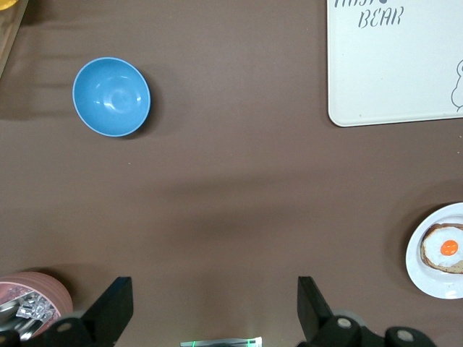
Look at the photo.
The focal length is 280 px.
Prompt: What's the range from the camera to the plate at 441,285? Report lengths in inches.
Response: Looks like 23.9 inches.

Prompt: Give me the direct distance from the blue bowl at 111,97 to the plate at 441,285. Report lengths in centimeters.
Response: Estimated: 78.8 centimeters.

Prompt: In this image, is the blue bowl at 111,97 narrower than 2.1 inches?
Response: No.

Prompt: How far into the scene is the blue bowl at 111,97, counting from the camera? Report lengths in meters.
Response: Around 0.522 meters.

